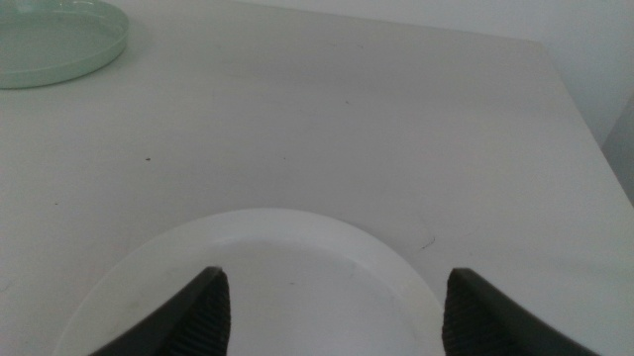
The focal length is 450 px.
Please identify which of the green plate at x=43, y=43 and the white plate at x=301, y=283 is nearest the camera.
the white plate
